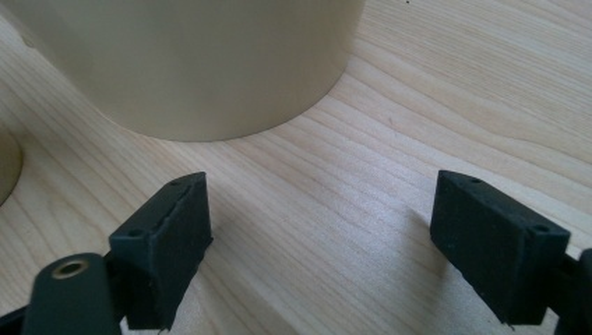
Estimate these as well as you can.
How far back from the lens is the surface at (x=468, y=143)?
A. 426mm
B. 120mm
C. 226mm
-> B
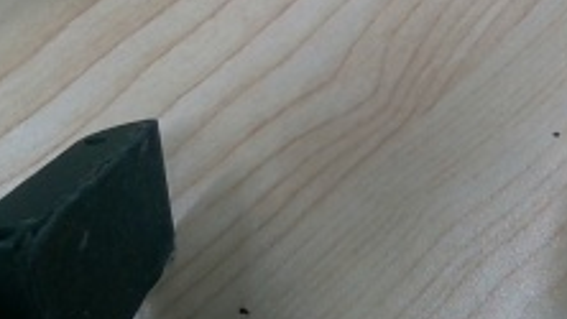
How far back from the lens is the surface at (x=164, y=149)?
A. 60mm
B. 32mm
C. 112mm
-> C
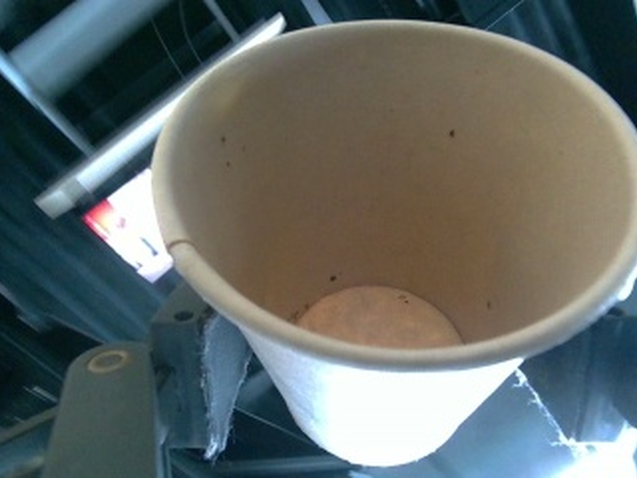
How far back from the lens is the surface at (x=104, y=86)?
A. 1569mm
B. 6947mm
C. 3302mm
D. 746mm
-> A
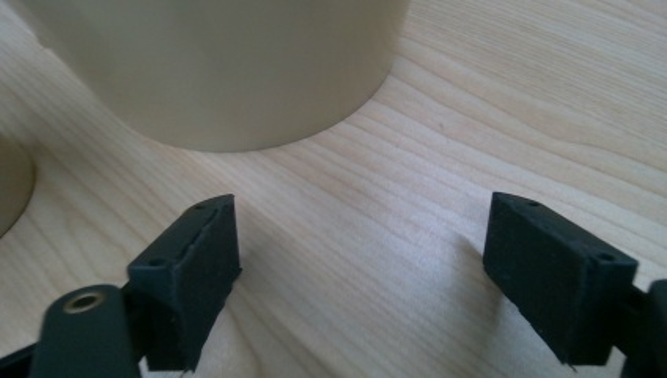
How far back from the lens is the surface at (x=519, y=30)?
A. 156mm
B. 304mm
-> A
